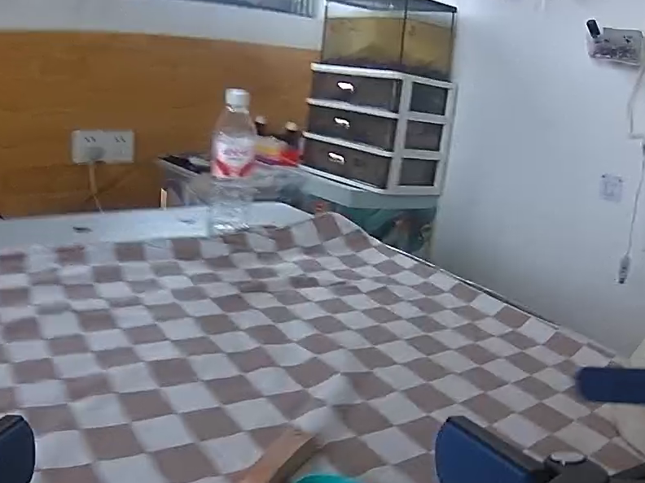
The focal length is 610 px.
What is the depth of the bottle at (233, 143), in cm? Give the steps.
Physical size: about 20.2 cm
Opposite edges: (230, 232), (236, 89)
Size in the image = sqrt((236 - 230)^2 + (232 - 89)^2) = 143 px
Distance from the camera = focal length * physical size / size in the image = 610 * 20.2 / 143 = 86.2 cm
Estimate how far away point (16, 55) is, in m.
1.369
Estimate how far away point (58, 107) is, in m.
1.465
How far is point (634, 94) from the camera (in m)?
0.981
